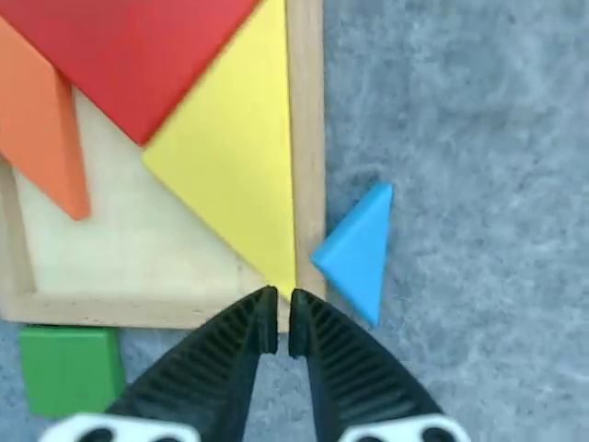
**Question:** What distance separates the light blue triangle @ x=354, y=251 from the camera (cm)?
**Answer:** About 12.6 cm.

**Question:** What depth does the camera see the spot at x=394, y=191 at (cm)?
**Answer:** About 13.4 cm.

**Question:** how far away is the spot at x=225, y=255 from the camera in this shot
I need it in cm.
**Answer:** About 14.4 cm.

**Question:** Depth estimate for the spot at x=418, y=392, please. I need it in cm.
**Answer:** About 8.4 cm.

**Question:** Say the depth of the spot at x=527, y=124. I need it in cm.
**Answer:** About 12.4 cm.

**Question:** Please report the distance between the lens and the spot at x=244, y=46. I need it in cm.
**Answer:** About 12.1 cm.

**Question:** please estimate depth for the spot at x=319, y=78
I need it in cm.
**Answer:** About 12.1 cm.

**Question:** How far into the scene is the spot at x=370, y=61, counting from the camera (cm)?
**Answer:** About 12.6 cm.

